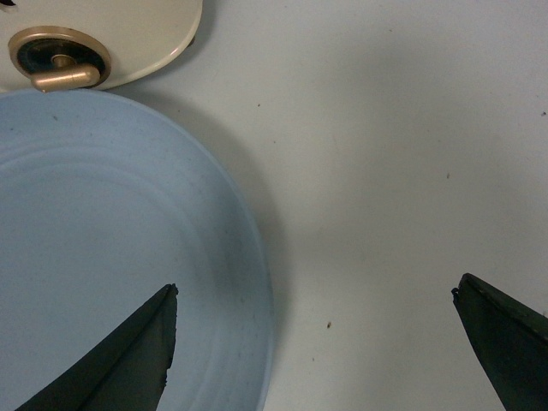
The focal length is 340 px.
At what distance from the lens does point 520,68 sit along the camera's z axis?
0.196 meters

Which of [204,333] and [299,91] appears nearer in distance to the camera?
[204,333]

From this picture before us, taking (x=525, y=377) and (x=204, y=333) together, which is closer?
(x=525, y=377)

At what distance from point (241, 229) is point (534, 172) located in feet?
0.525

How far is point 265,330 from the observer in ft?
0.493

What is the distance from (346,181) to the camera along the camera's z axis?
0.605ft

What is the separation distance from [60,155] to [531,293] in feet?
0.853

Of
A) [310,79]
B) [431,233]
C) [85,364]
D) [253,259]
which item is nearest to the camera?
[85,364]

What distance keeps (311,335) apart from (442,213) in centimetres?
9.3

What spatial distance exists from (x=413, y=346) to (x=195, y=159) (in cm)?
14.0

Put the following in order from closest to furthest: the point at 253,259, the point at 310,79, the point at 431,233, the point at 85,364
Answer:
the point at 85,364, the point at 253,259, the point at 431,233, the point at 310,79

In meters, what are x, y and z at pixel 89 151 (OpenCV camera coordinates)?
(-0.103, -0.032, 0.189)

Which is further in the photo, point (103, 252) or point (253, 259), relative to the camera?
point (103, 252)

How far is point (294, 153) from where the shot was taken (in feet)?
0.618

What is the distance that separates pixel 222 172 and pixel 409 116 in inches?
4.38

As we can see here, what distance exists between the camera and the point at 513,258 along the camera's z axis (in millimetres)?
173

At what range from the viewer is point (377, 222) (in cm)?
17.9

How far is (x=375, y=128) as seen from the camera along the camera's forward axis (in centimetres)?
19.1

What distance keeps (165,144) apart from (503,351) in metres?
0.159

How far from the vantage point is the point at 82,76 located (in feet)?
0.528

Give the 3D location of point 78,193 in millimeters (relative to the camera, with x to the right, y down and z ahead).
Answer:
(-107, -9, 185)

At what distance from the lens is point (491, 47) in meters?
0.199

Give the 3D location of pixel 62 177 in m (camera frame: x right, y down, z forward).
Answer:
(-0.117, -0.018, 0.187)
